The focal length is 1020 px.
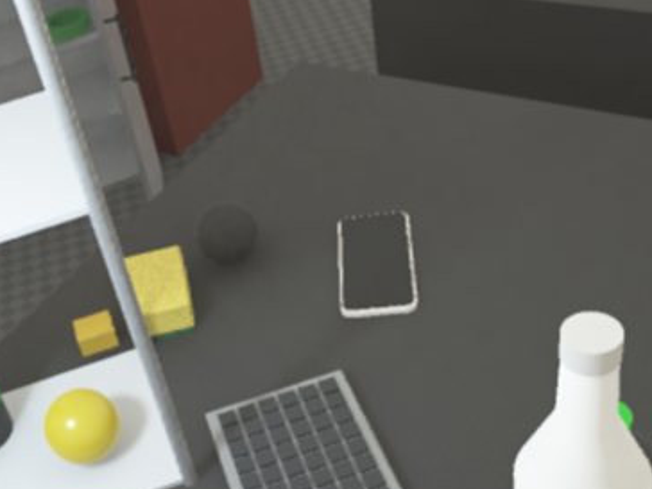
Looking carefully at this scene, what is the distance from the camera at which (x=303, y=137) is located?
1.263 meters

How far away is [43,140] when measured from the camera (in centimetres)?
75.3

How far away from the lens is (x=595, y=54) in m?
1.958

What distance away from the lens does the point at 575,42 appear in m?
1.963

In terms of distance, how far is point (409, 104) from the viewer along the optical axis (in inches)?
50.63

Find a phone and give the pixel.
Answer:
[377, 265]

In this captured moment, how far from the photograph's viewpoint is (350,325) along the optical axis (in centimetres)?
99.4

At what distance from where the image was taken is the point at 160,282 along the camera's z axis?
1021 mm

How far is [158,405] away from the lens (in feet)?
2.615
